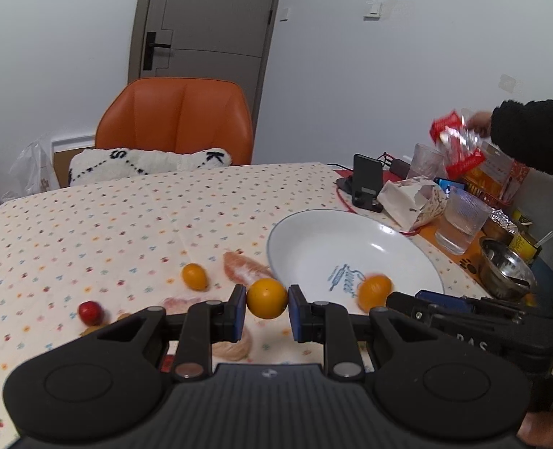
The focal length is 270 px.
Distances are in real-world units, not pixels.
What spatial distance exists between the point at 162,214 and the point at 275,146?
142.0 centimetres

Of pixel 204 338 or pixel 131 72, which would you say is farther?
pixel 131 72

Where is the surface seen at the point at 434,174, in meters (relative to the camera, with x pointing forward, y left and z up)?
(0.545, -0.368, 0.116)

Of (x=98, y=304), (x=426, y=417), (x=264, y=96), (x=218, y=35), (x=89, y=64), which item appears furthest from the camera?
(x=264, y=96)

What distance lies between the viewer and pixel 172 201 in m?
0.383

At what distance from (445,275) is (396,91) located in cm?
85.3

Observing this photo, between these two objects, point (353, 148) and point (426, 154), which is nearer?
point (426, 154)

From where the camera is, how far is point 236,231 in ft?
1.129

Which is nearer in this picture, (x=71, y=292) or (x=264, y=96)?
(x=71, y=292)

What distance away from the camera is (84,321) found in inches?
6.79

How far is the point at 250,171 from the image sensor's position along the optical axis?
53.0 cm

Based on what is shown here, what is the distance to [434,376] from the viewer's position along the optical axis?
50 mm

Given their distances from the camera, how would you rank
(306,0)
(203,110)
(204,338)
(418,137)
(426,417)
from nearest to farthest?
(426,417), (204,338), (203,110), (418,137), (306,0)

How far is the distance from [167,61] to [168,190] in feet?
4.366

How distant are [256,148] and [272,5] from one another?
105.3 cm

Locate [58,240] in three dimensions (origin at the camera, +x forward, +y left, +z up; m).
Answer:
(0.258, 0.275, -0.019)

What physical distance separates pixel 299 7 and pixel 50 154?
1.694 metres

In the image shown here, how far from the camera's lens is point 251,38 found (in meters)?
1.440

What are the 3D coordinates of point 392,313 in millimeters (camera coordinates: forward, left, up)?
(93, -45, -34)

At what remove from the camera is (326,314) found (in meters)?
0.099

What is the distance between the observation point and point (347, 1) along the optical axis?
0.937 meters

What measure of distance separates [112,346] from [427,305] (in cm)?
18.1

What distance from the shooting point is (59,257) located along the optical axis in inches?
9.34
